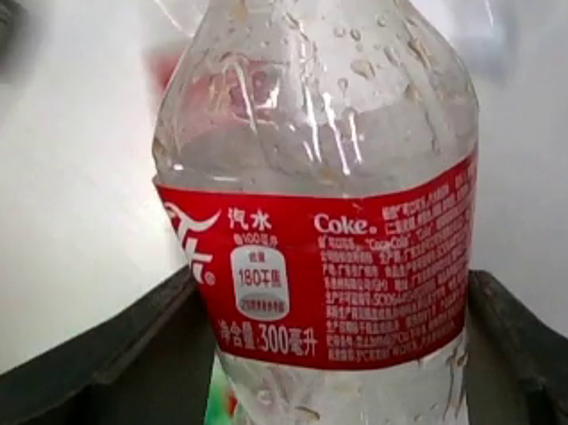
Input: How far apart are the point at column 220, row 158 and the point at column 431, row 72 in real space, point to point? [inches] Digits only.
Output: 1.5
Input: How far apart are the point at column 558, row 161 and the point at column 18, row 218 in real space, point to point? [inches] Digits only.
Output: 12.1
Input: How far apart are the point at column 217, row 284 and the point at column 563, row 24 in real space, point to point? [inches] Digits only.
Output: 12.6
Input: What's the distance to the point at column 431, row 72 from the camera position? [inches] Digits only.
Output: 4.5
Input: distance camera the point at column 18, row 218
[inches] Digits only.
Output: 16.3
